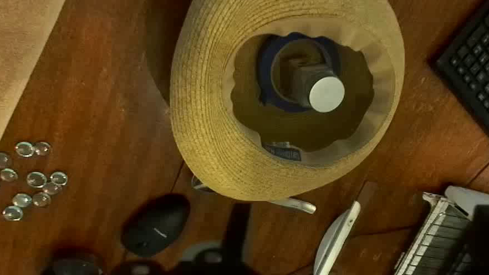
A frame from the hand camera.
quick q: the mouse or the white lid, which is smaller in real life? the white lid
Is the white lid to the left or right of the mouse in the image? right
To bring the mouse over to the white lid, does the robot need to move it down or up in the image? up
